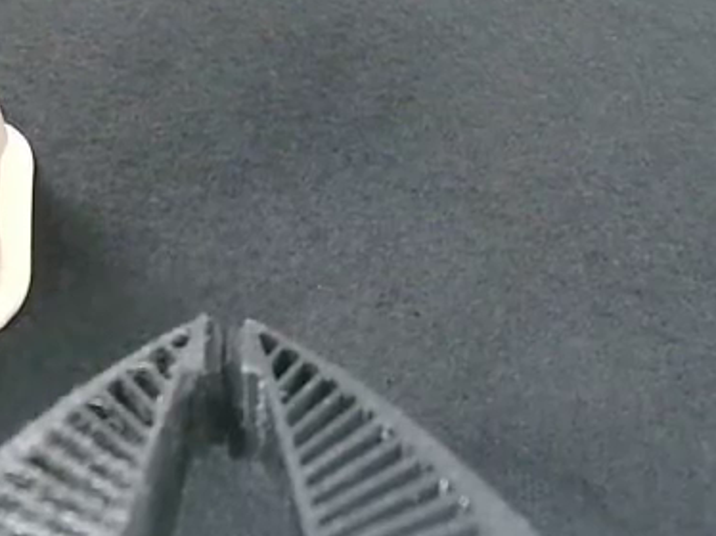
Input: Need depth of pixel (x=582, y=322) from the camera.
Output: I'd say 0.216 meters.
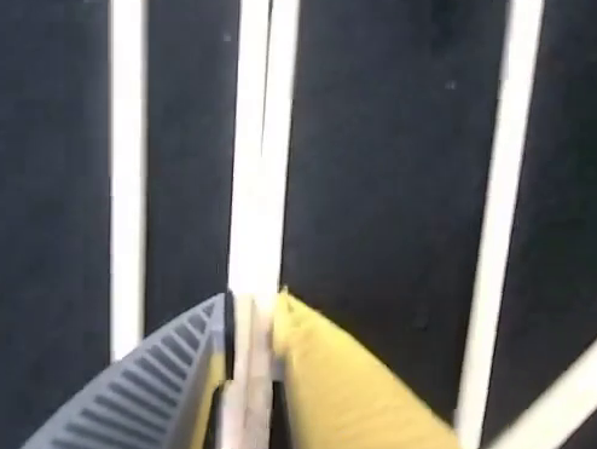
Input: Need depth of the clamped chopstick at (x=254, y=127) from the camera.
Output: I'd say 0.110 meters.
